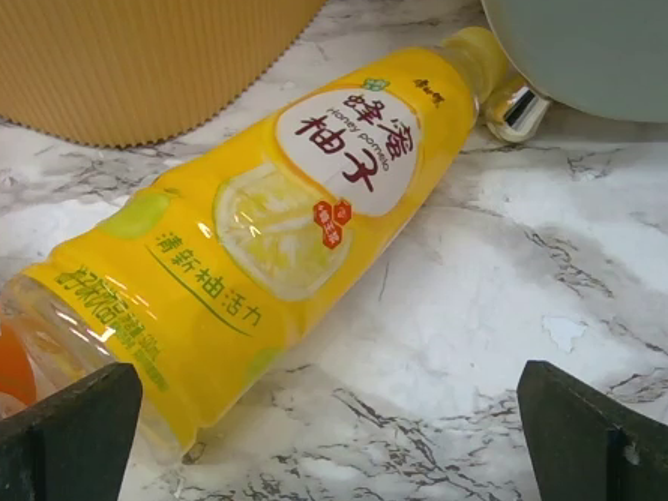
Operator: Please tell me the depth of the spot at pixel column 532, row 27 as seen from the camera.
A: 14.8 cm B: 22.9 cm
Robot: B
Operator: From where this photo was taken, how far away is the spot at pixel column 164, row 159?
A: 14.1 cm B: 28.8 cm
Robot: B
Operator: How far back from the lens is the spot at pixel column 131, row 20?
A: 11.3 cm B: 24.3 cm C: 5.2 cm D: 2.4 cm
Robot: B
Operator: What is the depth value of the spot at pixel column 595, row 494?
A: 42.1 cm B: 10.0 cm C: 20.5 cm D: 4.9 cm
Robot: B
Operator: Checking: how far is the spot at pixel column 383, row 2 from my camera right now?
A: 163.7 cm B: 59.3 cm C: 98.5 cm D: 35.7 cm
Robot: D
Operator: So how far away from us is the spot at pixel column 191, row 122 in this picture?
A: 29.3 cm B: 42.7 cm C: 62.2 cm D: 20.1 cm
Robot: A
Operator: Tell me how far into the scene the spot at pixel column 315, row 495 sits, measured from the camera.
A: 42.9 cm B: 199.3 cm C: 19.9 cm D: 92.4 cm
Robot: C
